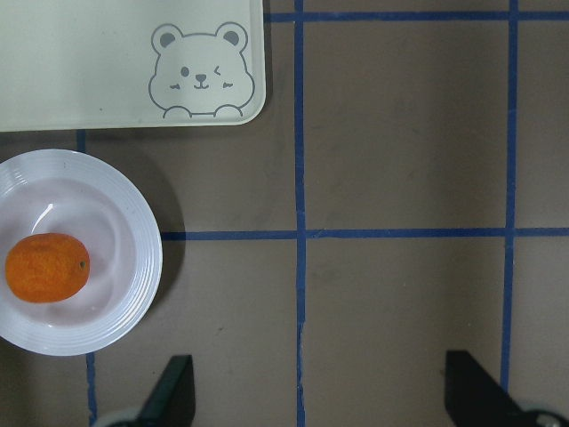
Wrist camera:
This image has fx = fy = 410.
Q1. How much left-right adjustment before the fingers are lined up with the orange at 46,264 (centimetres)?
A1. 24.9 cm to the left

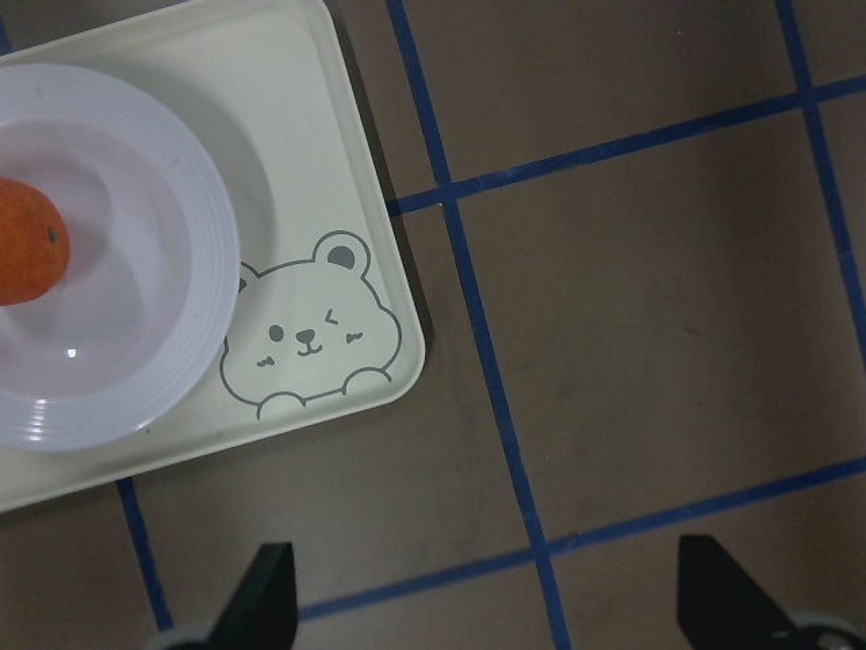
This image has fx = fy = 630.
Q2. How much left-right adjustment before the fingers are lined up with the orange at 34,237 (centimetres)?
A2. 23.3 cm to the left

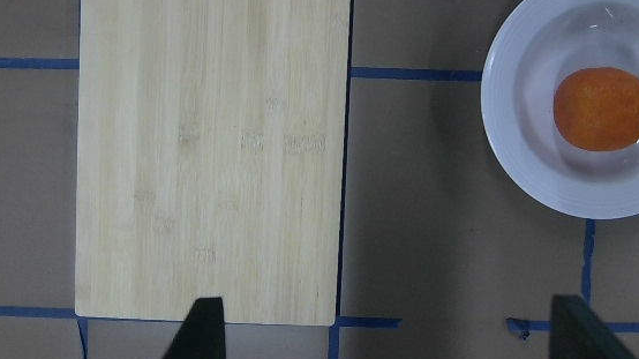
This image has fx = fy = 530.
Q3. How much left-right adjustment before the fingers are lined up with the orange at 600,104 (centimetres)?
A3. 19.9 cm to the right

